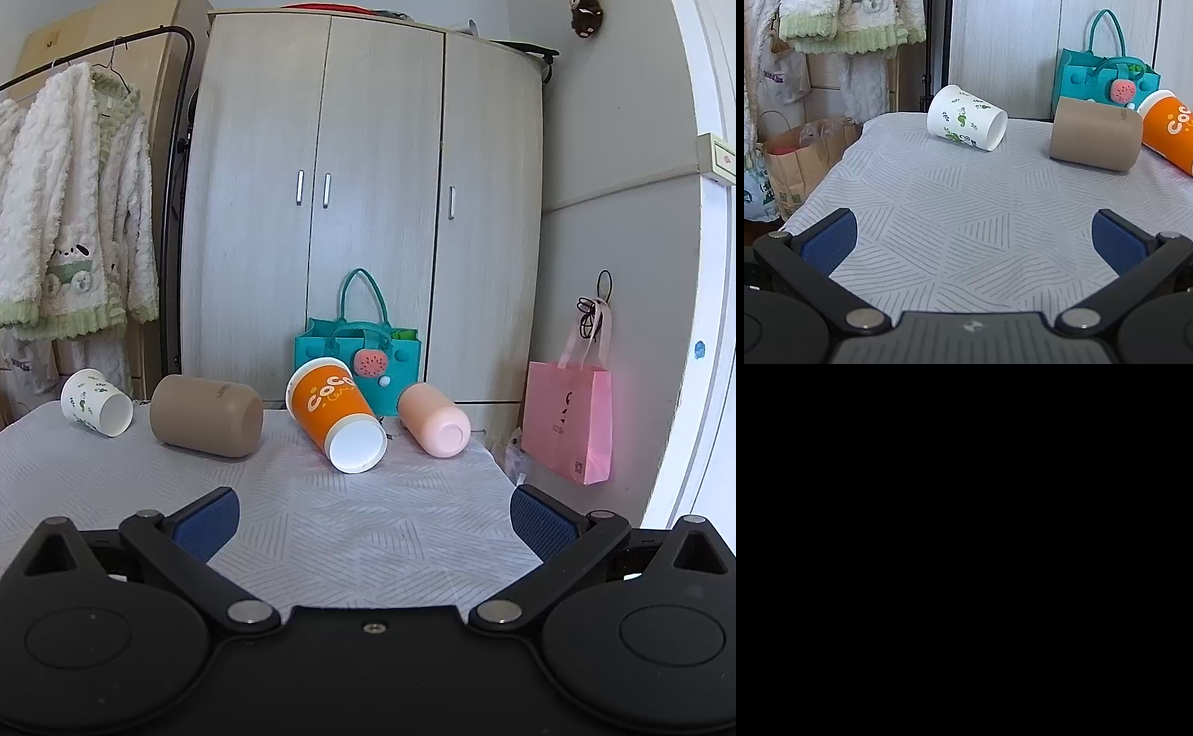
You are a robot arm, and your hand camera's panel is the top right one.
> Which is nearer to the camera, would you say: the grey patterned cloth located at (x=990, y=216) or the tan cup located at (x=1094, y=134)? Use a full sentence.
The grey patterned cloth located at (x=990, y=216) and the tan cup located at (x=1094, y=134) differ in depth, and the closer of them is the grey patterned cloth.
> How far does the orange cup located at (x=1182, y=135) sit from the point at (x=999, y=132)? Use a full sentence.
Taking depth into account, the point at (x=999, y=132) and the orange cup located at (x=1182, y=135) are 24 cm apart.
> 40 cm: is the point at (x=1098, y=92) farther than that from the camera?
yes
> I want to know how far the point at (x=908, y=2) is from the camera. Use a full sentence.
The camera is separated from the point at (x=908, y=2) by 94 cm.
> Estimate depth: the point at (x=1045, y=301). Use a full sentence.
The camera is separated from the point at (x=1045, y=301) by 23 cm.
> Which of the point at (x=1043, y=23) and the orange cup located at (x=1182, y=135) is at the greater distance from the camera? Use a full sentence.
Comparing how far the point at (x=1043, y=23) and the orange cup located at (x=1182, y=135) are from the camera, the farther is the point at (x=1043, y=23).
> Given 20 cm, is the point at (x=1031, y=229) nearer the camera than that?
no
